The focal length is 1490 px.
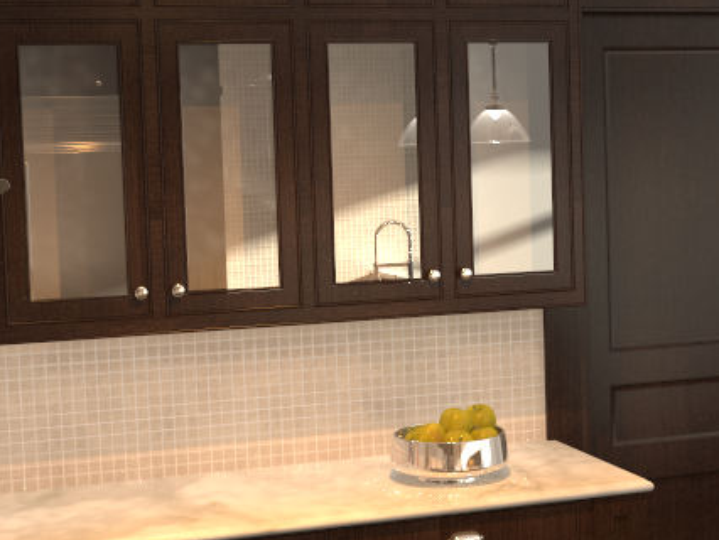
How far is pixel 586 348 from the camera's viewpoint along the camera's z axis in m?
4.46

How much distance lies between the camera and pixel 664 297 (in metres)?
4.63

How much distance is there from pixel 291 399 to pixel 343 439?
20cm

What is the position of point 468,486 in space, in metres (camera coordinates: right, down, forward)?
(0.28, 0.56, 3.87)

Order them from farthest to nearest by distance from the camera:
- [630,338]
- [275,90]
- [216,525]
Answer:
[630,338]
[275,90]
[216,525]

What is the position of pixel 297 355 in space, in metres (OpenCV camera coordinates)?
(-0.17, 0.24, 4.21)

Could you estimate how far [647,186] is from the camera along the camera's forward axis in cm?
459

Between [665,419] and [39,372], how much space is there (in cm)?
193

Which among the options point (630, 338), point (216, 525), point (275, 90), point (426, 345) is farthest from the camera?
point (630, 338)

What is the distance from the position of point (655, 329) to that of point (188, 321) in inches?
62.5

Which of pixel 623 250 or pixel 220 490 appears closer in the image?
pixel 220 490

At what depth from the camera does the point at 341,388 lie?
426cm

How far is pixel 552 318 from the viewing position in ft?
14.4

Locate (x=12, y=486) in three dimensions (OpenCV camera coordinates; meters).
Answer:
(-0.92, 0.57, 4.02)

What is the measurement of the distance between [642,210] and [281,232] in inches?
51.2

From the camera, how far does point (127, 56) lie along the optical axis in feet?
12.2

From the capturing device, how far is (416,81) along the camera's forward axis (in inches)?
155

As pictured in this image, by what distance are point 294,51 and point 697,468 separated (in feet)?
6.28

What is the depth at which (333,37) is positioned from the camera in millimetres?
3873

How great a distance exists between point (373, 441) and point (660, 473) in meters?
0.98

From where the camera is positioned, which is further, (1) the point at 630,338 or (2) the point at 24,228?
(1) the point at 630,338

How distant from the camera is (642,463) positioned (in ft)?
15.2
